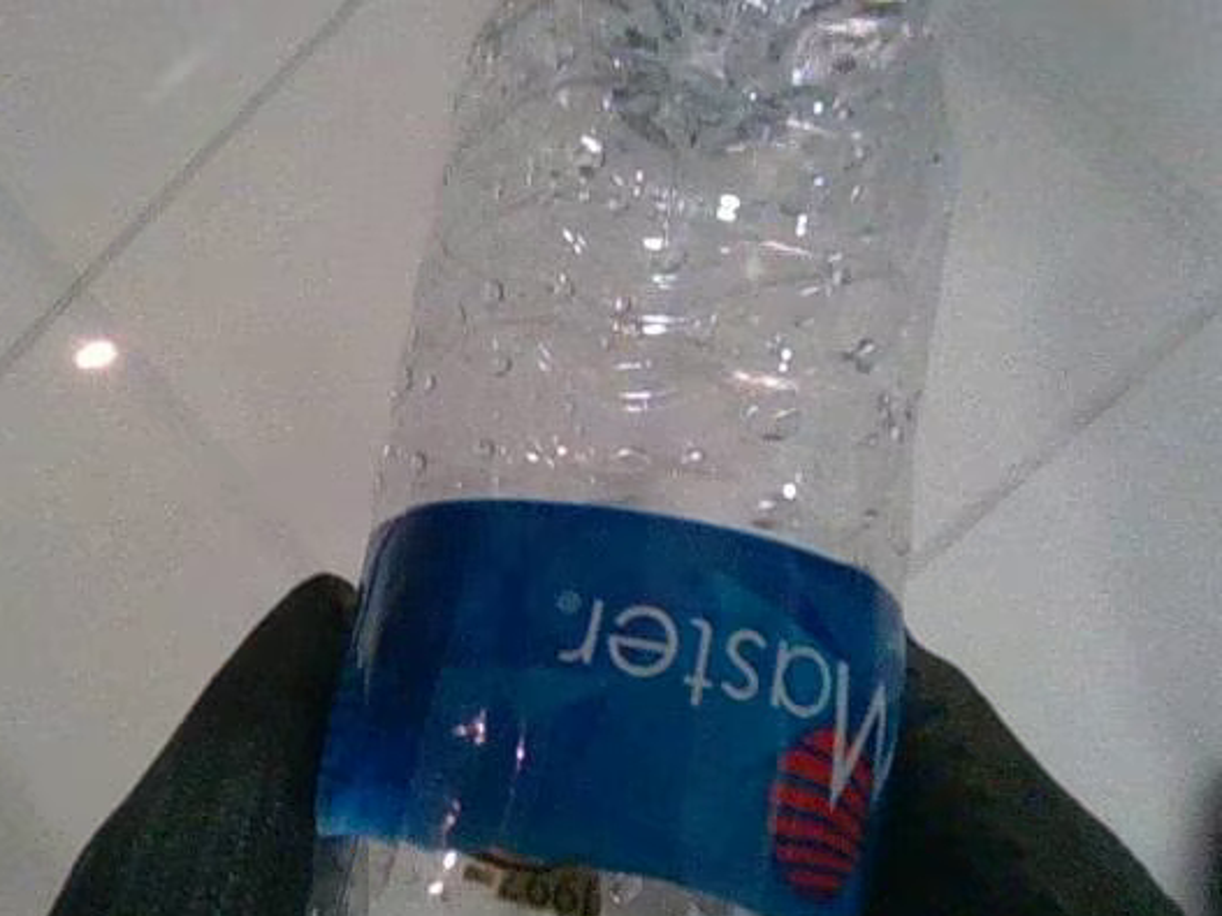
### width check, the blue label at (x=590, y=685) vs 1 centimeter: is it wider
Yes.

### From the image, estimate how long the blue label at (x=590, y=685) really is. Answer in centimeters.
Approximately 4.3 centimeters.

### the depth at the blue label at (x=590, y=685)? Answer in centimeters.
Approximately 6.8 centimeters.

